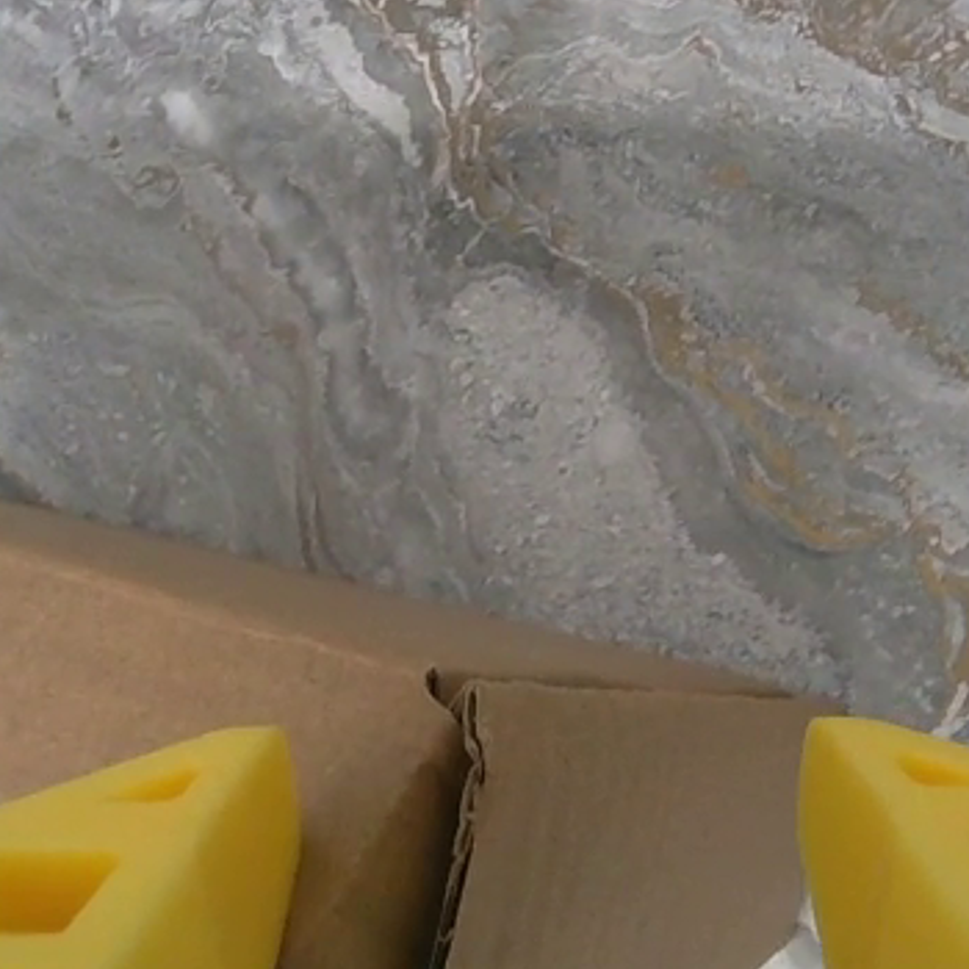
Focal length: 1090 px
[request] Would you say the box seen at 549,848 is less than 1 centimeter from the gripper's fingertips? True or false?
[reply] false
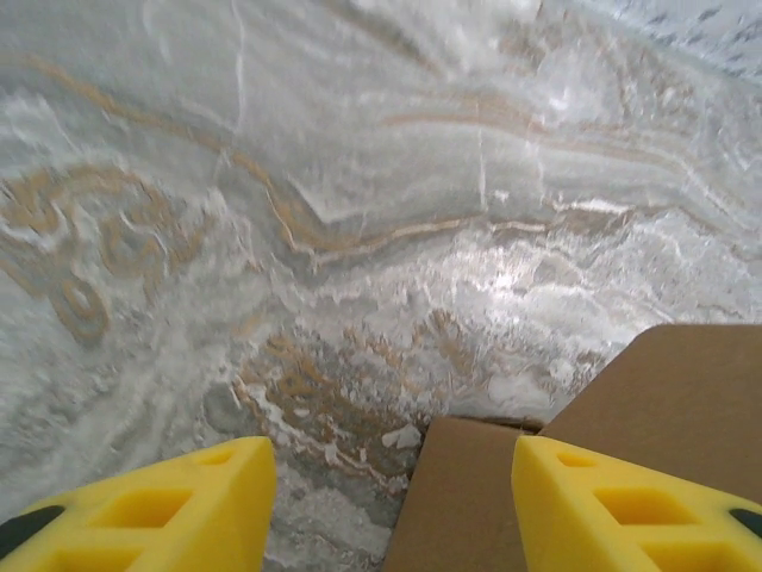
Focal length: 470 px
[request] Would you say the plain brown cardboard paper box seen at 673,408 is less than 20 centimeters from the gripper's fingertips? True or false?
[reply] true
